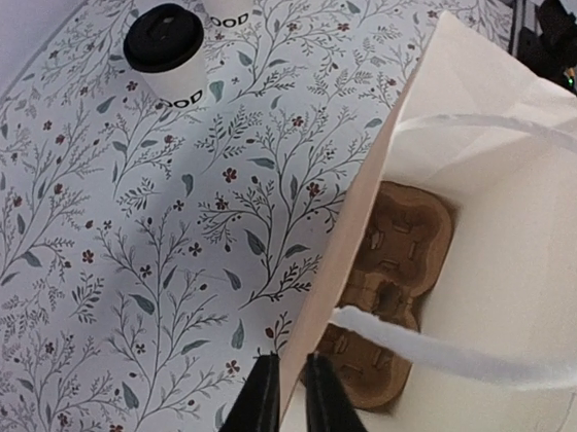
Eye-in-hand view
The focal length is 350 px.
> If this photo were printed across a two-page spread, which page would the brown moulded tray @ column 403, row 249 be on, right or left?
right
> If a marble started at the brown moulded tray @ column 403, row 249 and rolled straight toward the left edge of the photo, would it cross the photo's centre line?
yes
